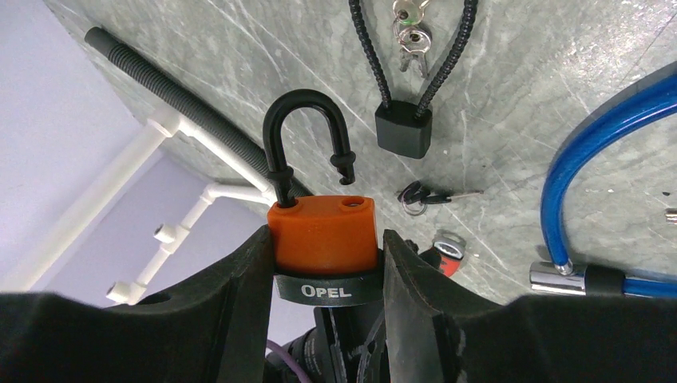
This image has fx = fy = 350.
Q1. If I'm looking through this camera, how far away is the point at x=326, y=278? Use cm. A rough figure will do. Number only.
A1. 14

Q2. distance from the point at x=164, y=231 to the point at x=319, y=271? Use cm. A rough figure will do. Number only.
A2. 72

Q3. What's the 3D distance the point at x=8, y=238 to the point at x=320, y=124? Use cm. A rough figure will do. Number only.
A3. 65

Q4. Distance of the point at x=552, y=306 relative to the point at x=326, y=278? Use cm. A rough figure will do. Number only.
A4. 11

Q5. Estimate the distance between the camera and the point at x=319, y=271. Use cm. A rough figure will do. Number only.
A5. 14

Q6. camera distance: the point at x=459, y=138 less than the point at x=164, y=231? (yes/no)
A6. yes

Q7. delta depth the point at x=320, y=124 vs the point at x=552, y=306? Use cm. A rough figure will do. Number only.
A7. 27

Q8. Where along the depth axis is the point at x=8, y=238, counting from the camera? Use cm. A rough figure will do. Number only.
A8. 60

